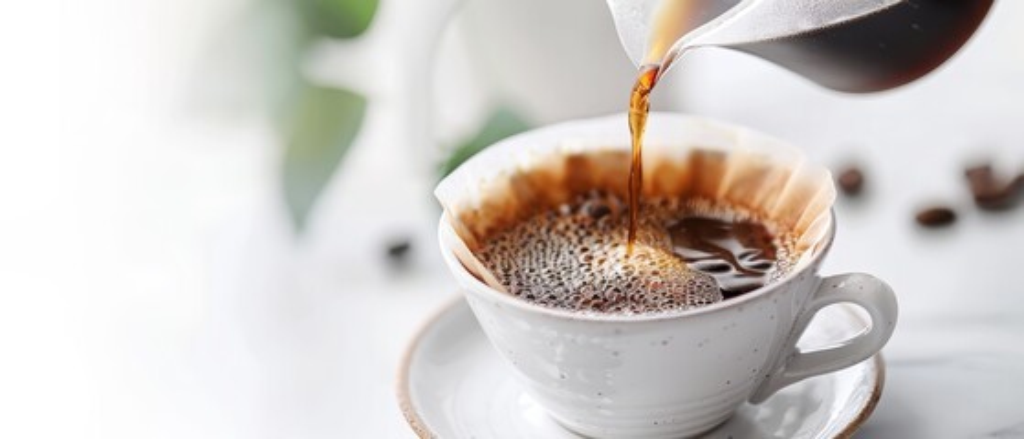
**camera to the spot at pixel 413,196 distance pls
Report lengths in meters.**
0.71 meters

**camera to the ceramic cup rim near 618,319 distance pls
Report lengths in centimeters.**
51 centimeters

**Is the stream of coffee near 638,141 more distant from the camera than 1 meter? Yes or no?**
no

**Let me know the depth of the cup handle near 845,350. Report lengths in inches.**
22 inches

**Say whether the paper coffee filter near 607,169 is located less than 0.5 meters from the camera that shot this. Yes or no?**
no

